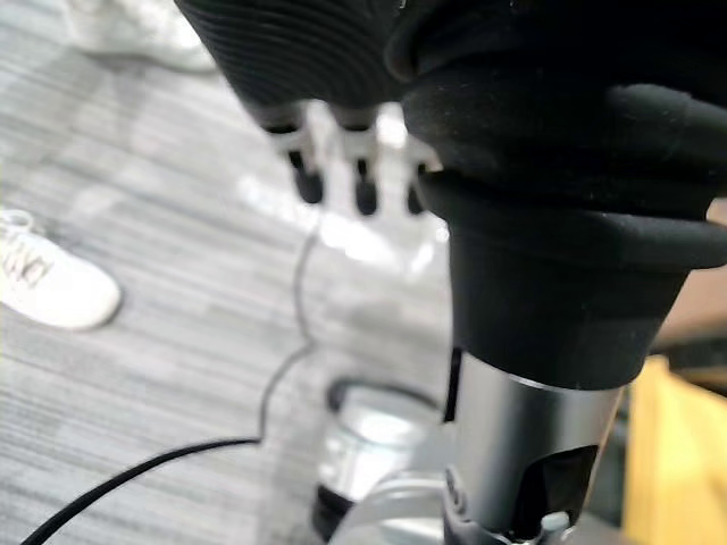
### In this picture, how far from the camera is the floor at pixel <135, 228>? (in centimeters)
54 centimeters.

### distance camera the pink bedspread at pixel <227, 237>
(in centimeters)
No pink bedspread in view.

